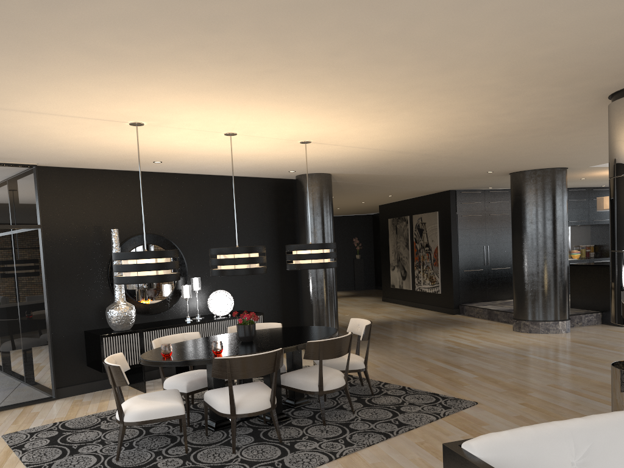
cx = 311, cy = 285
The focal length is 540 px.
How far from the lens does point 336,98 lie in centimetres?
401

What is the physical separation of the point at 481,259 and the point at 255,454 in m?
8.97

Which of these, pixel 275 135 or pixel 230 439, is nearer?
pixel 230 439

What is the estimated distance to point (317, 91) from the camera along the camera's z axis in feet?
12.5

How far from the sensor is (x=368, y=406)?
213 inches

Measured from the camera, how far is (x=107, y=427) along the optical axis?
516 cm

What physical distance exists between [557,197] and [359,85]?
6310 millimetres

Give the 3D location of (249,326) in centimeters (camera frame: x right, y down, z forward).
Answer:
(-59, 39, 510)

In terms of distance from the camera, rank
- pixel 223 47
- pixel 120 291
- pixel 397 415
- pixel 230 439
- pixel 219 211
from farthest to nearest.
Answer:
pixel 219 211 > pixel 120 291 > pixel 397 415 > pixel 230 439 > pixel 223 47

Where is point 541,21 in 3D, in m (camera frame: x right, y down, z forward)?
(1.18, -1.36, 2.76)

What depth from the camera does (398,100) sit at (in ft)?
13.7

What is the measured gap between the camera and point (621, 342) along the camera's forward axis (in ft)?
26.2

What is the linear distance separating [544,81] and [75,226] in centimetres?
526

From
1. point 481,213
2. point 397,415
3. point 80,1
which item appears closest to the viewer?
point 80,1

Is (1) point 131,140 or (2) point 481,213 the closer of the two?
(1) point 131,140

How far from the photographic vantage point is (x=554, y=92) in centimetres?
415

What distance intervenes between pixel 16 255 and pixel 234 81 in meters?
3.94

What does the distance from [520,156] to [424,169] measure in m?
1.38

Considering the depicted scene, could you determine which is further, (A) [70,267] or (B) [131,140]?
(A) [70,267]

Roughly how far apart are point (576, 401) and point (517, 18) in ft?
12.8

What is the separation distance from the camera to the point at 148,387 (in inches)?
264

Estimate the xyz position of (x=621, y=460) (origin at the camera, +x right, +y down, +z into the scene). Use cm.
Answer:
(136, 77, 237)

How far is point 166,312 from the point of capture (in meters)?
7.22
